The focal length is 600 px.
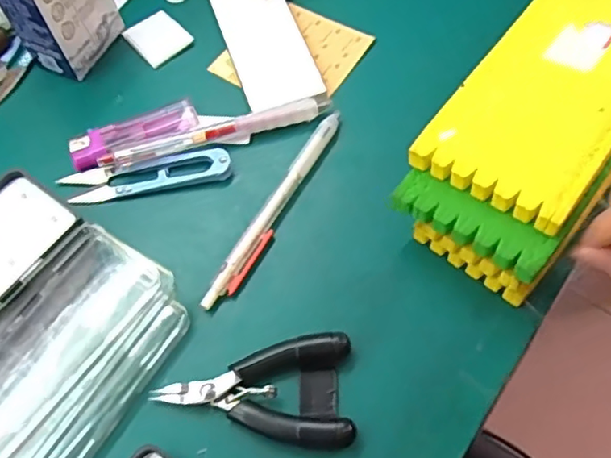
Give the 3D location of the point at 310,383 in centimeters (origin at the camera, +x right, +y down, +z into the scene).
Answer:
(0.3, 7.7, 29.7)

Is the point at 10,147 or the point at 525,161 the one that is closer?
the point at 525,161

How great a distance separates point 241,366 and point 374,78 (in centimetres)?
20.9

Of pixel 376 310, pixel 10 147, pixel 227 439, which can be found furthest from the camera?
pixel 10 147

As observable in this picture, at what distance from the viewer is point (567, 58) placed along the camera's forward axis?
0.32m

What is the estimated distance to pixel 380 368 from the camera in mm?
303

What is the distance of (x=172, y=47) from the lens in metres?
0.41

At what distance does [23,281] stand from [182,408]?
3.96 inches

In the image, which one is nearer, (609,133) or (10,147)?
(609,133)

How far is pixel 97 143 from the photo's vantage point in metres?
0.36

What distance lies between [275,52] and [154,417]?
23.5 centimetres

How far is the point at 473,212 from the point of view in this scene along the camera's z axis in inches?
11.55

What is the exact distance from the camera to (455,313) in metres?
0.31

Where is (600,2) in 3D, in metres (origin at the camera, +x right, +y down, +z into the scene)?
(0.164, -0.126, 0.337)

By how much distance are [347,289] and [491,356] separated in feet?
0.26

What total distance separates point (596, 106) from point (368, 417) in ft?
0.63

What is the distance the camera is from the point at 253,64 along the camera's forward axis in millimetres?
386

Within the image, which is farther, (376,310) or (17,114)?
(17,114)

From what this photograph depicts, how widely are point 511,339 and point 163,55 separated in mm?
281

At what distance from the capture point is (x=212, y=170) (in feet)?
1.16

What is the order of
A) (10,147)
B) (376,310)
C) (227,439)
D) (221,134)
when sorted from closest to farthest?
(227,439) < (376,310) < (221,134) < (10,147)

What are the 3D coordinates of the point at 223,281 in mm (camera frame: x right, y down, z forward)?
(-43, 28, 318)

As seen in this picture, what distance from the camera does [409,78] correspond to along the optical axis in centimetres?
40.8
